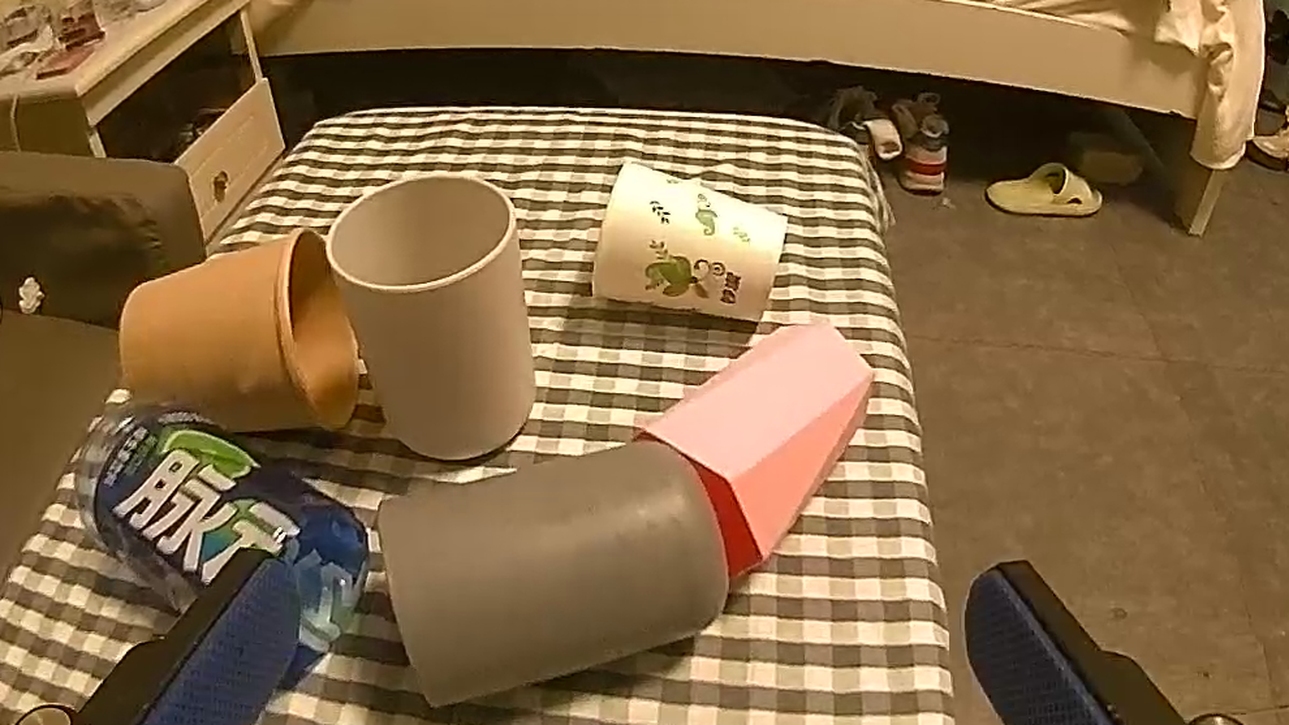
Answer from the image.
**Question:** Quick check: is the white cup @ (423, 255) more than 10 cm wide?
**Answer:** No.

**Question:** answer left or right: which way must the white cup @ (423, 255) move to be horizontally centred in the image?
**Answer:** right

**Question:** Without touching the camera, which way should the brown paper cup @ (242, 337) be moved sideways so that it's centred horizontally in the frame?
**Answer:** right

